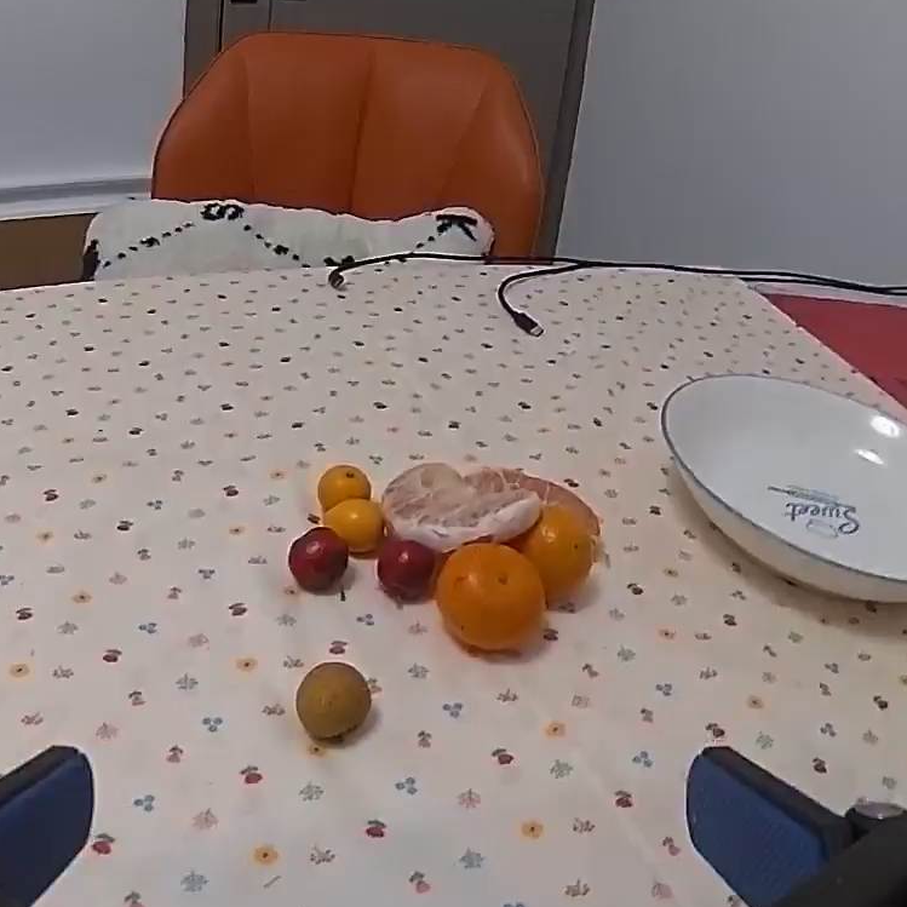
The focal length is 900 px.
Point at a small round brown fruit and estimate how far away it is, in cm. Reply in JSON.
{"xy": [332, 696], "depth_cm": 30.9}
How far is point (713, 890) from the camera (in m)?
0.276
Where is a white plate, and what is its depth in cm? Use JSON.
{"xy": [837, 494], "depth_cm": 48.6}
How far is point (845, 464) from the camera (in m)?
0.504
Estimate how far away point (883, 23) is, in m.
1.031
